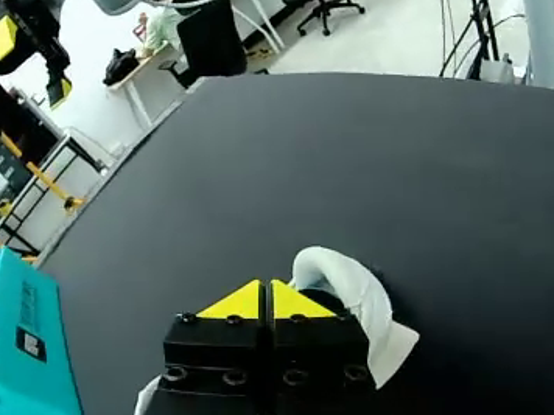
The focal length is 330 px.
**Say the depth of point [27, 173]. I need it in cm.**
203.2 centimeters

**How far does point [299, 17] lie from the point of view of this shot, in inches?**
126.6 inches

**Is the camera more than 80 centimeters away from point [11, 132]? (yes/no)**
yes

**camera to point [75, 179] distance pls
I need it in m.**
2.699 meters

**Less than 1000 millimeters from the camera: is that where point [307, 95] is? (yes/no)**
yes

